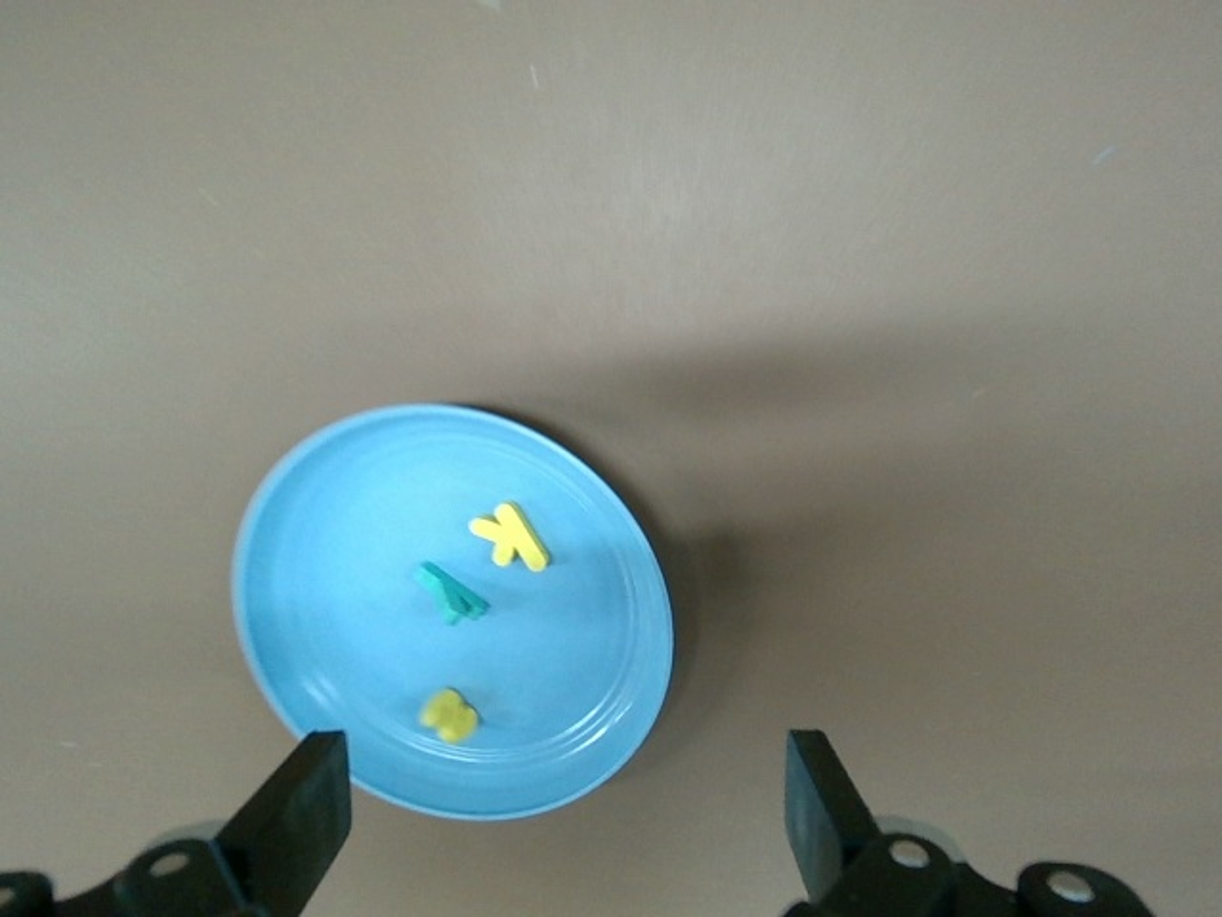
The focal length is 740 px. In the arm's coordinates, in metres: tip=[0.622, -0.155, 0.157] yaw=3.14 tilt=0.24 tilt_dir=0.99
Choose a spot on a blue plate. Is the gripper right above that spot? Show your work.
Blue plate: pixel (327, 593)
Going straight down, the gripper lands at: (635, 525)
Gap right in the picture ≈ -0.146 m
Gap up in the picture ≈ -0.045 m
Picture right, in the arm's axes = (cos(yaw), sin(yaw)) = (cos(3.14), sin(3.14)) = (-1.000, 0.002)
Picture up, in the arm's axes = (-sin(yaw), cos(yaw)) = (-0.002, -1.000)
Move = gap right · picture right + gap up · picture up = -0.146 · (-1.000, 0.002) + (-0.045) · (-0.002, -1.000) = (0.146, 0.045) m
Goal = tip + move = (0.622, -0.155) + (0.146, 0.045) = (0.768, -0.110) m
Length of the move = √(0.146² + 0.045²) = 0.153 m
Lined up (within 0.02 m)? 0.153 ≥ 0.02, so no
